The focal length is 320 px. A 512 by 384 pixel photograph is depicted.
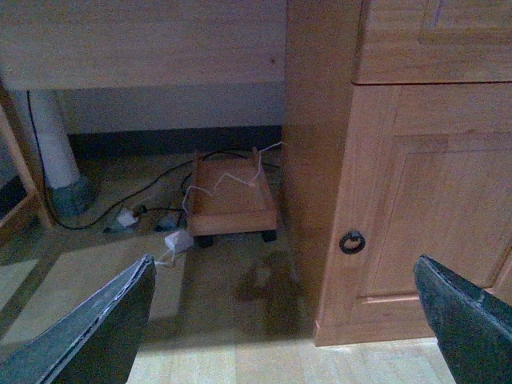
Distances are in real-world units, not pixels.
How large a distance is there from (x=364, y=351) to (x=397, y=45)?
0.551 metres

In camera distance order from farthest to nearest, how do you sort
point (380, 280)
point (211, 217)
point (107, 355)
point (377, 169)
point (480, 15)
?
point (211, 217) > point (380, 280) > point (377, 169) > point (480, 15) > point (107, 355)

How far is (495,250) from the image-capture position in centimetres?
54.1

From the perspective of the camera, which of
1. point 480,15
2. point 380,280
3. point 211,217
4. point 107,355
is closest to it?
point 107,355

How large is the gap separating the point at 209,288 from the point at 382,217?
0.483 meters

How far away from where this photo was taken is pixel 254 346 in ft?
2.157

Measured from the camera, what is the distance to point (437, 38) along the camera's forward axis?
1.164ft

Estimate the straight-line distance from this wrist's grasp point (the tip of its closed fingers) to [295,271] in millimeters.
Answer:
762

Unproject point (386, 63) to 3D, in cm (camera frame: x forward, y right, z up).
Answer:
(36.3, 15.0, 15.2)

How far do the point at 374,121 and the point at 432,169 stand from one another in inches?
4.95

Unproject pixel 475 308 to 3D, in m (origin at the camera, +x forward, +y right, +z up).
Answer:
(0.076, 0.053, -0.027)

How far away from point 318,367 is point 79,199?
2.919 feet

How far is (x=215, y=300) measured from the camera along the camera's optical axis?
77.0 centimetres

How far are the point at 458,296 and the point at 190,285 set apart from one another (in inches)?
30.92

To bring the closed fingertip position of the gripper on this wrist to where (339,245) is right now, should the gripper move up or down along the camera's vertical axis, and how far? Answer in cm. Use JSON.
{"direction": "down", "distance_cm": 5.4}

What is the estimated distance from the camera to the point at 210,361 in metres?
0.633

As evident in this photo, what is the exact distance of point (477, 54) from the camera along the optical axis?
0.365 meters

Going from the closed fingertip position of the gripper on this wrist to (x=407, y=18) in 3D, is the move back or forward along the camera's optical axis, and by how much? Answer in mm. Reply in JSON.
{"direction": "forward", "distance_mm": 243}

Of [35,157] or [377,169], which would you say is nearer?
[377,169]

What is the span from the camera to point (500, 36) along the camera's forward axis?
35.9 cm

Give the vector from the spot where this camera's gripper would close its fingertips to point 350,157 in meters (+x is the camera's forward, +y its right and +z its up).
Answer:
(0.323, 0.118, 0.074)

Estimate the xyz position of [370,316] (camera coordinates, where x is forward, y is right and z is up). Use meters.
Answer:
(0.616, 0.223, -0.235)

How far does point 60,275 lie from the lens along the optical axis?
2.737ft

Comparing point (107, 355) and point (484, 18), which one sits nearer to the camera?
point (107, 355)

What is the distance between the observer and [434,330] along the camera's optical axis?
0.298 feet

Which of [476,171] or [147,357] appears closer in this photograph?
[476,171]

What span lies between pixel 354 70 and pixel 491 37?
0.157 meters
